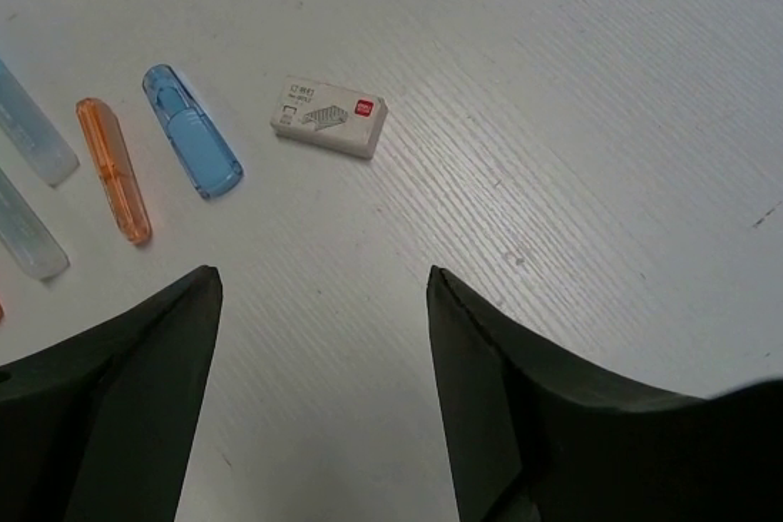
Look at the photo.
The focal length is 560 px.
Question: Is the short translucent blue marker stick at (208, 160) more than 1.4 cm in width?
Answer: Yes

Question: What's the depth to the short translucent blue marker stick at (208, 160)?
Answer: 29.8 cm

